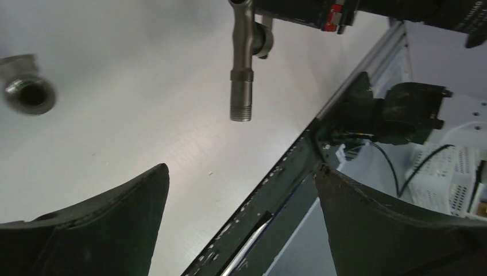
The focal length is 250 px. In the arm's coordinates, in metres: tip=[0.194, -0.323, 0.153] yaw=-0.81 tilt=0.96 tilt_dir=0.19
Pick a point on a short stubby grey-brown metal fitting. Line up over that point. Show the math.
Short stubby grey-brown metal fitting: at (29, 94)
Spot straight below the gripper: (159, 143)
Offset right in the image ≈ -0.100 m
Offset up in the image ≈ 0.046 m
Image right, in the arm's axes = (cos(yaw), sin(yaw)) = (cos(-0.81), sin(-0.81)) = (0.689, -0.724)
Image up, in the arm's axes = (-sin(yaw), cos(yaw)) = (0.724, 0.689)
Move = offset right × image right + offset up × image up = -0.100 × (0.689, -0.724) + 0.046 × (0.724, 0.689) = (-0.036, 0.104) m
New position = tip + move = (0.194, -0.323) + (-0.036, 0.104) = (0.158, -0.219) m
Distance to move = √((-0.036)² + 0.104²) = 0.110 m
Lined up already (within 0.02 m)? 0.110 ≥ 0.02, so no
